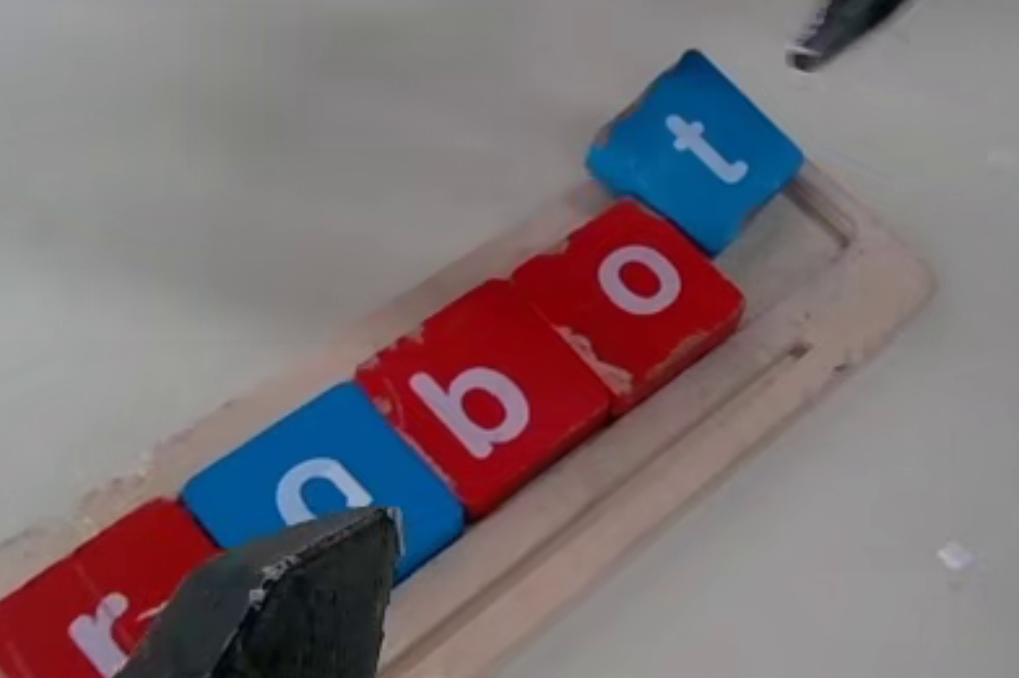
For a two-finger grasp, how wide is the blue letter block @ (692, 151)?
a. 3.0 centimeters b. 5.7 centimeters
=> a
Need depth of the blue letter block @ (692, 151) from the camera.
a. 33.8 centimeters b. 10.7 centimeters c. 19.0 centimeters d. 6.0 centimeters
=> c
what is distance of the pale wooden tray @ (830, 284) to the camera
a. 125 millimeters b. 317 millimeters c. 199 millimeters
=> c
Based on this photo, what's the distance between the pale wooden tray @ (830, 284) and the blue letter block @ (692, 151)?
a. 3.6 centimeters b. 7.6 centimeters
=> a
